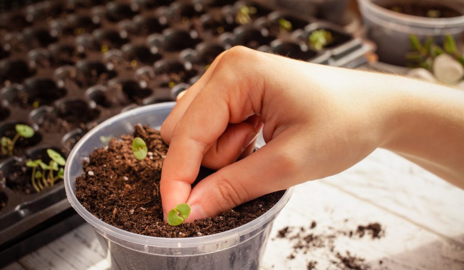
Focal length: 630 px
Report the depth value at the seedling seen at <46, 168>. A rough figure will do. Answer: ~39 cm
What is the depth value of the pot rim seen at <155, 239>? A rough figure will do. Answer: ~27 cm
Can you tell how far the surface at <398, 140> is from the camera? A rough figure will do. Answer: ~33 cm
